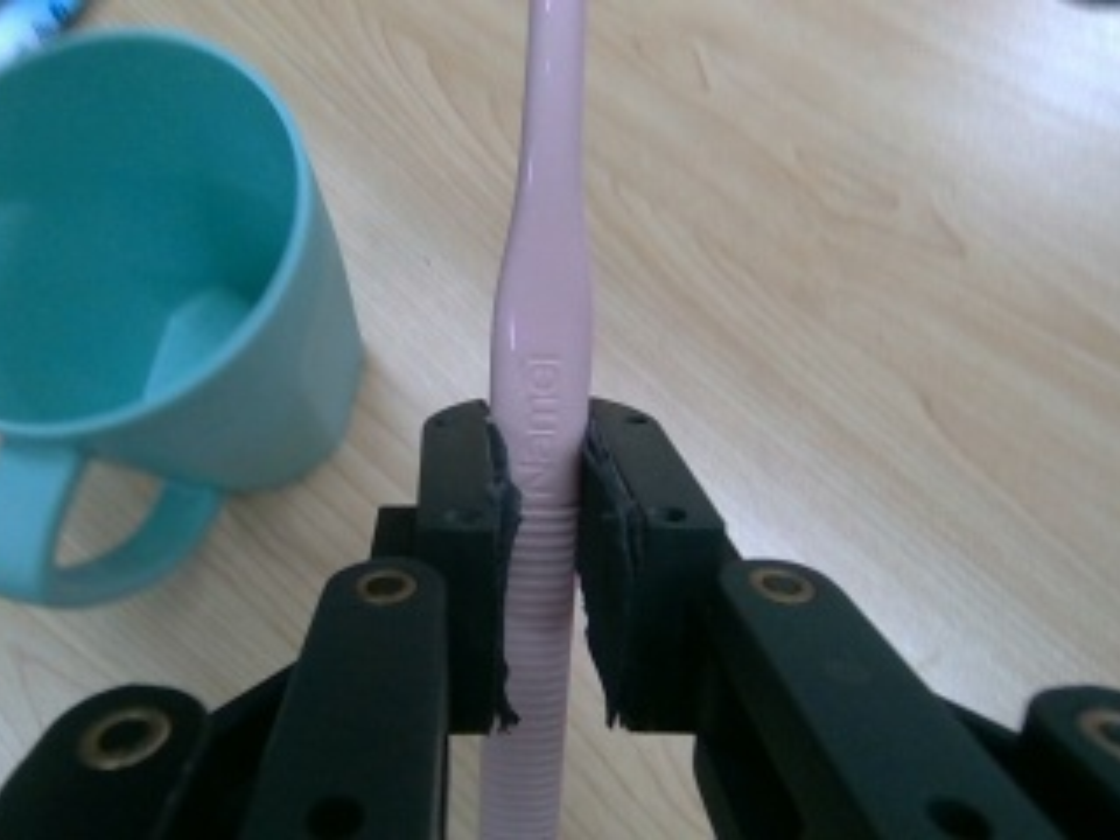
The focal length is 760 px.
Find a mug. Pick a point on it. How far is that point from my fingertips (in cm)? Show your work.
Where the fingertips would meet: pixel (528, 463), depth ≈ 11.2 cm
Mug: pixel (113, 299), depth ≈ 21.0 cm
Ahead = object depth − fingertip depth = 21.0 − 11.2 = 9.8 cm
Right of the fingertips ≈ -10.7 cm
Down from the fingertips ≈ -4.0 cm
Total distance = √(ahead² + right² + down²) = √(9.8² + (-10.7)² + (-4.0)²) = 15.1 cm
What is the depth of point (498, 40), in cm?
27.4
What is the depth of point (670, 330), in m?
0.24
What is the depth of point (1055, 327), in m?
0.23
